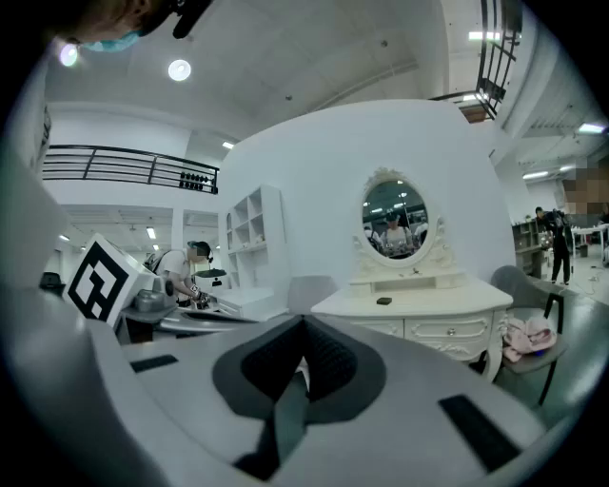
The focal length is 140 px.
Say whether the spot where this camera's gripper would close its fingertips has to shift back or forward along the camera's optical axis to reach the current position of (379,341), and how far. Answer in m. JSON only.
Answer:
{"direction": "back", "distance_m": 0.039}

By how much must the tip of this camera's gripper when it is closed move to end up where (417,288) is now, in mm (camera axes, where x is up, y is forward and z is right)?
(-221, 633, 688)

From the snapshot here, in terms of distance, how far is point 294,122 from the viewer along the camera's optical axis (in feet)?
5.018

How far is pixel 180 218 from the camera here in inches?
90.95

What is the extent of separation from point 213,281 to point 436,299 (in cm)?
259.6

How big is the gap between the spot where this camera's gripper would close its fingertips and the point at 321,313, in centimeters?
73.1

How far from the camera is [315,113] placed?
4.341 ft

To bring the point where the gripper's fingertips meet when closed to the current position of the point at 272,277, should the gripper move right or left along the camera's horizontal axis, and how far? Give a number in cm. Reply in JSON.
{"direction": "left", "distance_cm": 32.3}

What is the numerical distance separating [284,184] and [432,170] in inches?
56.28

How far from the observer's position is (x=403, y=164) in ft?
2.746

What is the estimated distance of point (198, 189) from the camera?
293.3 centimetres

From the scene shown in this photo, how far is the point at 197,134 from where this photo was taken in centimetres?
329.9

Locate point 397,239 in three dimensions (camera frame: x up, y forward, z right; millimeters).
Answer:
(36, 898, 624)

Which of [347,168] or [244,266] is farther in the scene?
[244,266]

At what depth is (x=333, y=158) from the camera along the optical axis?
119.7cm

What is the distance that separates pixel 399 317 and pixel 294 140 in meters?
1.949

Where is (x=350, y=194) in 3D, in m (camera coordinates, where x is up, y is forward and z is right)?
(0.408, 1.109, 0.355)

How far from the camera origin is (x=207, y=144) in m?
3.608

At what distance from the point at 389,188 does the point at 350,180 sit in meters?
0.328

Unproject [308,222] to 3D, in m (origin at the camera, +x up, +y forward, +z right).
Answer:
(0.217, 1.375, 0.016)

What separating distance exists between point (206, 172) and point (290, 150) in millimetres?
3088

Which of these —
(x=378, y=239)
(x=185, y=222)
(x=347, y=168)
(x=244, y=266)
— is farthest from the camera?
(x=185, y=222)

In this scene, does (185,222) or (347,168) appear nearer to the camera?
(347,168)

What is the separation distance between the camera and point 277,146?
1.700m

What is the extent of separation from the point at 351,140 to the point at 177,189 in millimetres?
3374

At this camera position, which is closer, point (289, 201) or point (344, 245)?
point (344, 245)

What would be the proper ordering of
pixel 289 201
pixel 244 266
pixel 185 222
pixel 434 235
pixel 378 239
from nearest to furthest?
pixel 434 235
pixel 378 239
pixel 289 201
pixel 244 266
pixel 185 222
